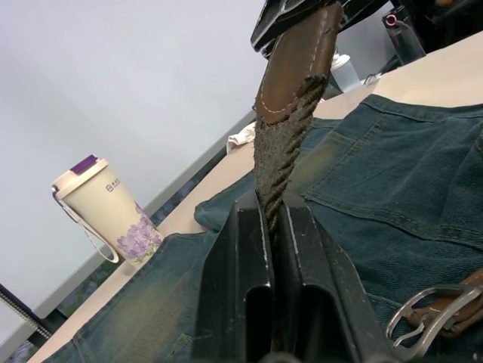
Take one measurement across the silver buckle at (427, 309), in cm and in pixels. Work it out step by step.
Physical size: about 2.3 cm
Edges: (413, 296), (445, 327)
Size in pixels = sqrt((445 - 413)^2 + (327 - 296)^2) = 45 px
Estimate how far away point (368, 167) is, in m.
0.310
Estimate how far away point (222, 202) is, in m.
0.451
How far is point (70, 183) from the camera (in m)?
0.416
